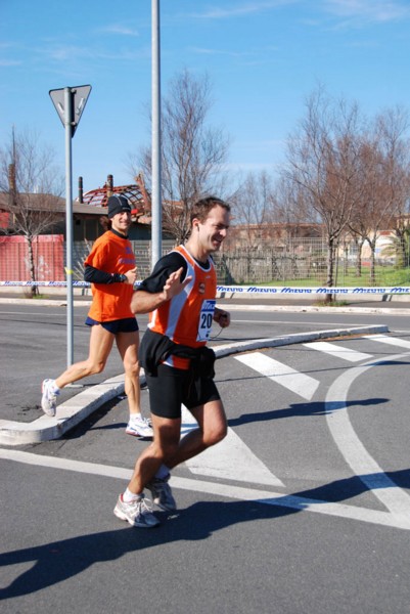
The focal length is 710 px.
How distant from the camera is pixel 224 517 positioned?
14.3 feet

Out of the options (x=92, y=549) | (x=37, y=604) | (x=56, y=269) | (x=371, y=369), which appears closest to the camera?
(x=37, y=604)

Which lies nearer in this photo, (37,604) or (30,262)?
(37,604)

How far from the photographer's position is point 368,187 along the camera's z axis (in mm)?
27375

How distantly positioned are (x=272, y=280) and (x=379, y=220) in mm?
10117

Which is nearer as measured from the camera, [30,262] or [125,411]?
[125,411]

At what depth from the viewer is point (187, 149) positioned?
26875mm

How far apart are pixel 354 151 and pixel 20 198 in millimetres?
14057

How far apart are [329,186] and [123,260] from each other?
59.2 feet

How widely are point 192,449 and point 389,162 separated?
33.5 metres

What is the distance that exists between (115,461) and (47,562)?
6.09ft

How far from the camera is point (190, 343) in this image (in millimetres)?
4172

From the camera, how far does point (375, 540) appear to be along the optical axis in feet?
13.0

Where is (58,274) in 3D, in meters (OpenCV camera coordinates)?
(-6.78, -1.49, 32.88)

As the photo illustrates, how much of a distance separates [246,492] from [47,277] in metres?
29.6

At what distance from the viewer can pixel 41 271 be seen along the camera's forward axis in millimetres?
33469

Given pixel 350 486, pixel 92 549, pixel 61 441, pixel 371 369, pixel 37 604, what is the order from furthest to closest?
pixel 371 369, pixel 61 441, pixel 350 486, pixel 92 549, pixel 37 604

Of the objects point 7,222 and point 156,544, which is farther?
point 7,222

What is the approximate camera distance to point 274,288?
83.5 ft

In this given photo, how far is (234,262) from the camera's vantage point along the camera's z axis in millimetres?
30797

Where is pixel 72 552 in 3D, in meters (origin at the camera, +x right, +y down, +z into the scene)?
(-0.72, 1.33, 3.84)

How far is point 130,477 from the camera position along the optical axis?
5133 mm

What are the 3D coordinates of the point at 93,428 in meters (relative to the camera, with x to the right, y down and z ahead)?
(-1.03, 1.12, 6.56)
